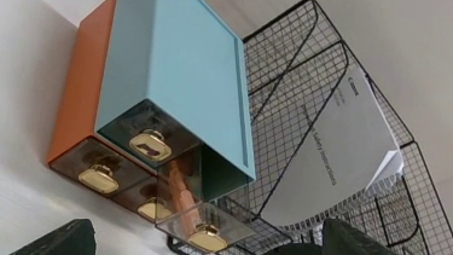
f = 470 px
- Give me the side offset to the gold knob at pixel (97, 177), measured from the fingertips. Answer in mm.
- Left: 116mm
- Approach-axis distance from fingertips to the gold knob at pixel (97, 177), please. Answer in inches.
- 8.3in
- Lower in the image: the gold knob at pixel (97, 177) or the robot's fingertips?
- The robot's fingertips
